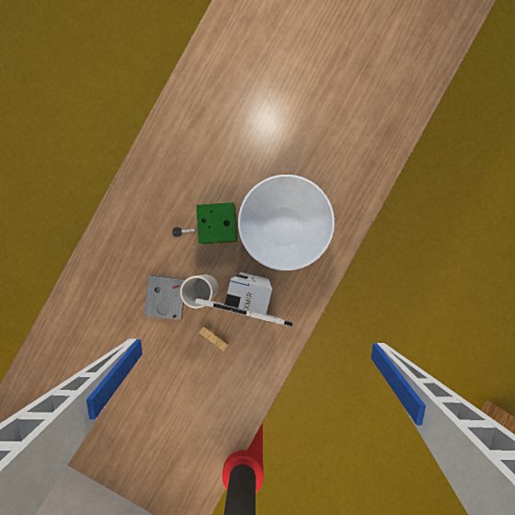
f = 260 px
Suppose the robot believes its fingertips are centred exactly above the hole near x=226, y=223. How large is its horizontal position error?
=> Around 0.136 m
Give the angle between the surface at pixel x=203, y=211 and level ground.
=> Around 0°
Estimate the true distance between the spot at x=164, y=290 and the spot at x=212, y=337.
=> Around 0.151 m
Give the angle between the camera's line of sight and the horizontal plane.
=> Around 89°
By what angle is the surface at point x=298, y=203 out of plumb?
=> Around 50°
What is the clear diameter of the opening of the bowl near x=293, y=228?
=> Around 0.179 m
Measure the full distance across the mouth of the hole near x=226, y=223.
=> Around 0.014 m
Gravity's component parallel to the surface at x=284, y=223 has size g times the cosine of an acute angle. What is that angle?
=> Around 90°
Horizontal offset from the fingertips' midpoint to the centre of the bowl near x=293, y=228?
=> Around 0.123 m
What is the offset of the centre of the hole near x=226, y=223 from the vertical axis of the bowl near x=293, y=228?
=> Around 0.120 m
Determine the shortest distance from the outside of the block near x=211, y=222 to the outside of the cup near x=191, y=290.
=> Around 0.067 m
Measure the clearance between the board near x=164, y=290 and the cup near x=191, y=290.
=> Around 0.016 m
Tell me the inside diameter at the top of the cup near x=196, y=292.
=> Around 0.056 m
